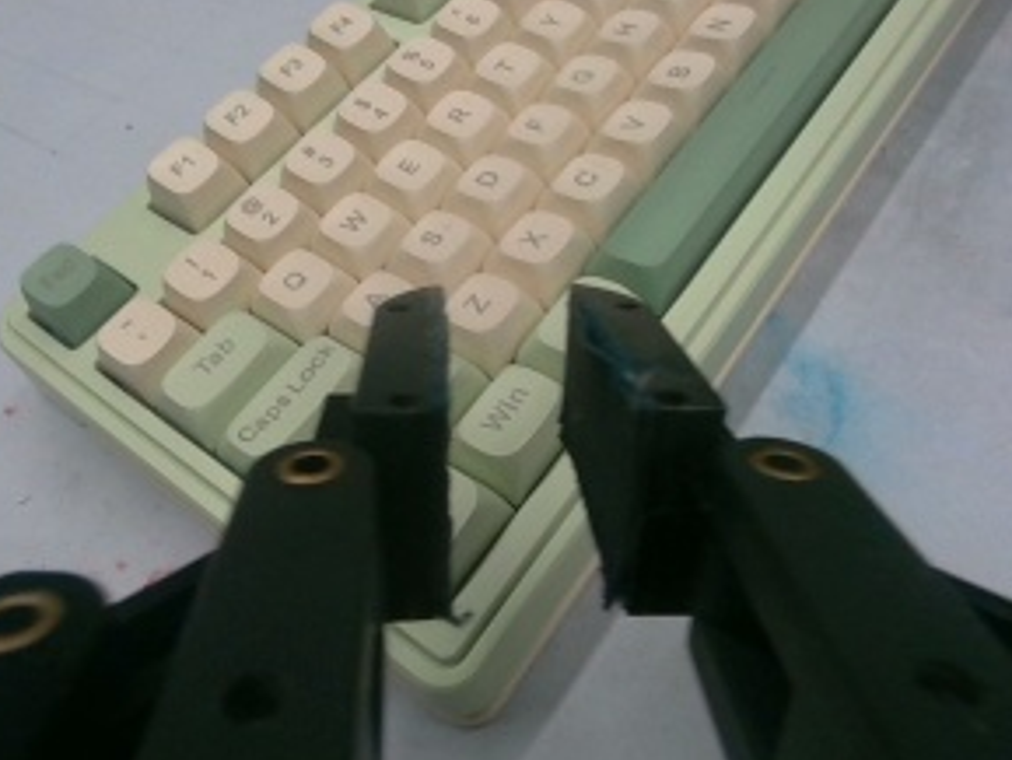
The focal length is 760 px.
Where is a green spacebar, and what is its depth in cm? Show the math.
Location: (663, 236)
Edge pixels: (716, 105), (780, 153)
Apparent size = √((780 − 716)² + (153 − 105)²) = 80 px
Actual size ≈ 1.7 cm
Depth = focal length × actual size ÷ apparent size = 760 × 1.7 ÷ 80 = 16.1 cm
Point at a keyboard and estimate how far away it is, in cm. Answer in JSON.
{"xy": [498, 141], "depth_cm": 17.2}
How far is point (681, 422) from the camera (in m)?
0.08
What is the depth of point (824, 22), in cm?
17.2
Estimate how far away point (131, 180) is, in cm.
24.5
